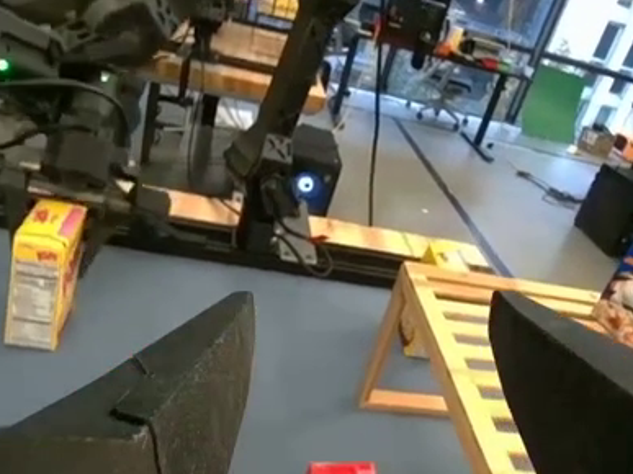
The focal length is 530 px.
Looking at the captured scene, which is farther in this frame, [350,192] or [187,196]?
[350,192]

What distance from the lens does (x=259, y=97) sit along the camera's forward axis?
1631 mm

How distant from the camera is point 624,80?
468.2cm

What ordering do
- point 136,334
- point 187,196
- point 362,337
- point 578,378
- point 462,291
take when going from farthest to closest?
point 187,196 → point 362,337 → point 136,334 → point 462,291 → point 578,378

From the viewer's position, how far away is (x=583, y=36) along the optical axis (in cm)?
452.2

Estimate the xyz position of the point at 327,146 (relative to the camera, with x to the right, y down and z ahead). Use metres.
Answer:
(0.053, -0.407, 2.389)

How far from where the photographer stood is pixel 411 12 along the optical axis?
151.07 inches

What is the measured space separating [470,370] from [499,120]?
5.138m

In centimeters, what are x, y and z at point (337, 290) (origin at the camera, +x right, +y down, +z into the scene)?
(2.9, 7.2, 72.5)

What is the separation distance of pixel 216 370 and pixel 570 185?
481.5 cm

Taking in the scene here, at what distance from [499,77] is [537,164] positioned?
0.850 meters

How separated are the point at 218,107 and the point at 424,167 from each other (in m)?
1.669

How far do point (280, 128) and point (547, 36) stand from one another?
465.7 centimetres

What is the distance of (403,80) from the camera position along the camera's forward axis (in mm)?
5011

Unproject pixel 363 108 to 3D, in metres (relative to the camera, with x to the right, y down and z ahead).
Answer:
(0.447, -1.200, 4.957)

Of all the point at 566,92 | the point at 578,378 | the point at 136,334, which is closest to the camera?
the point at 578,378

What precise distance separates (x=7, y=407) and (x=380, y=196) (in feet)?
9.791

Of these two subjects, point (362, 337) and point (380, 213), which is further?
point (380, 213)

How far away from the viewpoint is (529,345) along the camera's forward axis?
8.8 cm

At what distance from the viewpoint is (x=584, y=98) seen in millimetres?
4869

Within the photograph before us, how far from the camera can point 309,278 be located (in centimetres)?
73.3

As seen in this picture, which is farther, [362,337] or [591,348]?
[362,337]

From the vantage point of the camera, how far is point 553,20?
4.444 m
